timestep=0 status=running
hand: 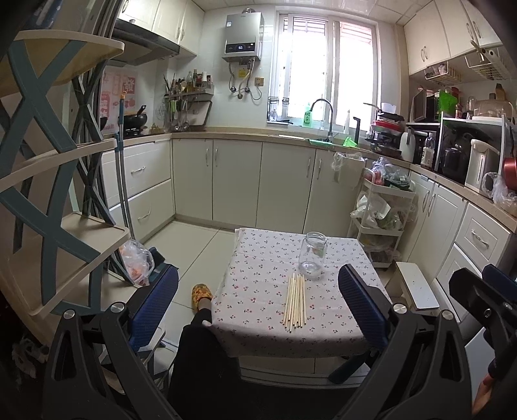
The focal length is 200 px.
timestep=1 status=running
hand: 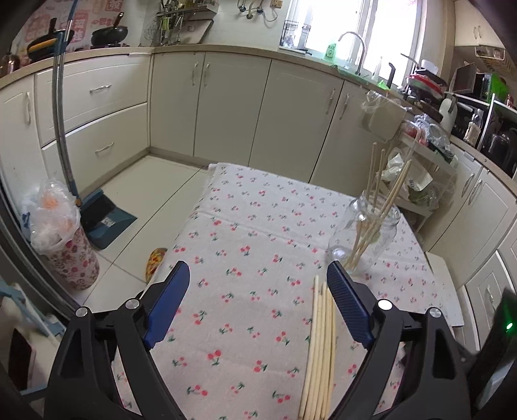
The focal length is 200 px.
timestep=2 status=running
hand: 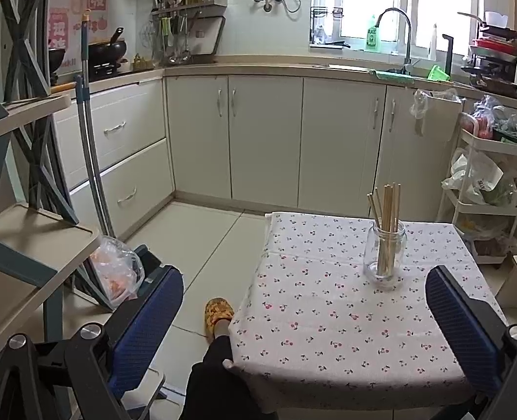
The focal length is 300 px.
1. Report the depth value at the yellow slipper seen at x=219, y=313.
1.01 metres
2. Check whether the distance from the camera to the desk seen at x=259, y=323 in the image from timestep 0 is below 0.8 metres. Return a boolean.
true
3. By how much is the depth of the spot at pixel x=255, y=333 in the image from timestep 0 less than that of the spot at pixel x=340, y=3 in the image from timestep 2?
1.13 metres
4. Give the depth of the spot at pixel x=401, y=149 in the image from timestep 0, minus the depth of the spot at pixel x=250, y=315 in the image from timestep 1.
1.02 metres
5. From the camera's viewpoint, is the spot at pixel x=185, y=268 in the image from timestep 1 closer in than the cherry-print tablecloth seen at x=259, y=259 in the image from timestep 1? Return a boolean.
true
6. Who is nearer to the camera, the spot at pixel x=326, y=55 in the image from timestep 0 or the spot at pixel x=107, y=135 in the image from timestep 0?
the spot at pixel x=107, y=135 in the image from timestep 0
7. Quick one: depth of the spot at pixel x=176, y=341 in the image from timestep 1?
0.16 metres
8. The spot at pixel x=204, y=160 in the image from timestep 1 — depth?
1.23 metres
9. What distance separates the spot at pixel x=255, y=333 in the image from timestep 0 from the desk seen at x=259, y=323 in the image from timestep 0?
0.03 metres
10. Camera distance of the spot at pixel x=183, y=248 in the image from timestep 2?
1.43 metres
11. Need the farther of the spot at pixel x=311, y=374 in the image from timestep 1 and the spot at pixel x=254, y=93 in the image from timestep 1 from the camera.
the spot at pixel x=254, y=93 in the image from timestep 1
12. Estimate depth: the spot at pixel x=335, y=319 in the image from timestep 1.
0.21 metres
